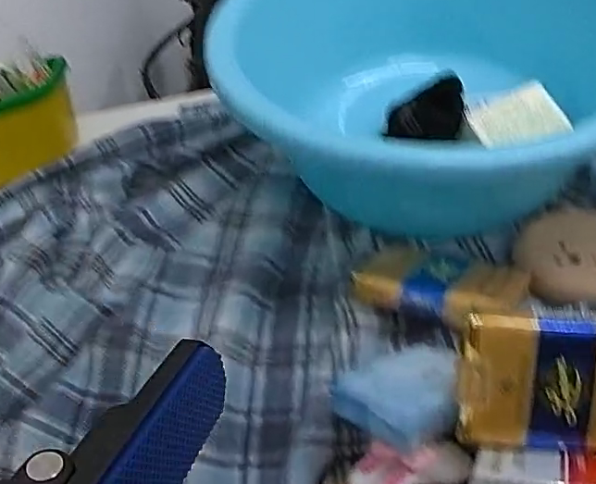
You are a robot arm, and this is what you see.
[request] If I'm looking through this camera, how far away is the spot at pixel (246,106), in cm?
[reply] 29.3
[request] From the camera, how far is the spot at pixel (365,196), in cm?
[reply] 32.7
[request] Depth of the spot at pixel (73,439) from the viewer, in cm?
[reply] 27.0
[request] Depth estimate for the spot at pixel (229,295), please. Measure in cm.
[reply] 33.1
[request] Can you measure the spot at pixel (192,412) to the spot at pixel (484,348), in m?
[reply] 0.135
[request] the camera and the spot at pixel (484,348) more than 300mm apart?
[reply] no
